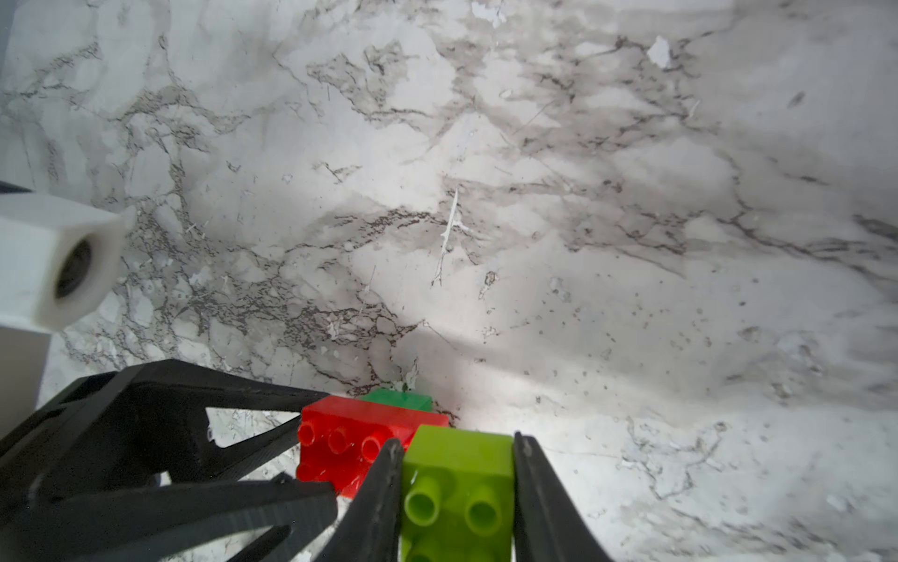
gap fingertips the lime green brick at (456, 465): 0.020 m
